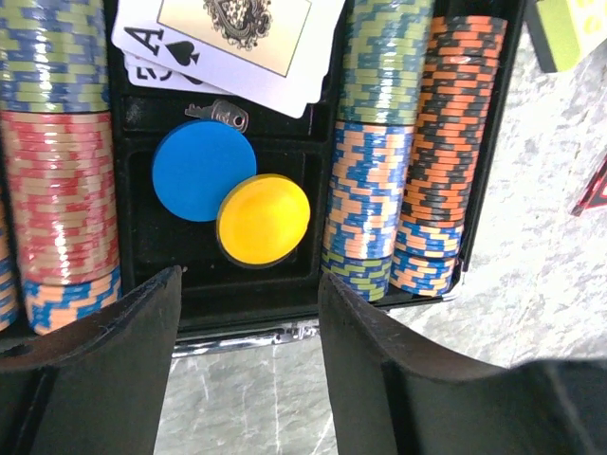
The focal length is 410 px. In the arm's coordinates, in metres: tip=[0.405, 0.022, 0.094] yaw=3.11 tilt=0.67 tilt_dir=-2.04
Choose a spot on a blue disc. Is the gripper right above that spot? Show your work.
Blue disc: pixel (203, 171)
Where the gripper would land: (215, 231)
Gap right in the picture ≈ -0.006 m
Gap up in the picture ≈ 0.031 m
Picture right, in the arm's axes = (cos(yaw), sin(yaw)) = (cos(3.11), sin(3.11)) = (-1.000, 0.032)
Picture up, in the arm's axes = (-sin(yaw), cos(yaw)) = (-0.032, -1.000)
Move = gap right × picture right + gap up × picture up = -0.006 × (-1.000, 0.032) + 0.031 × (-0.032, -1.000) = (0.005, -0.031) m
New position = tip + move = (0.405, 0.022) + (0.005, -0.031) = (0.410, -0.009) m
Length of the move = √(0.005² + (-0.031)²) = 0.031 m
Lined up (within 0.02 m)? 0.031 ≥ 0.02, so no
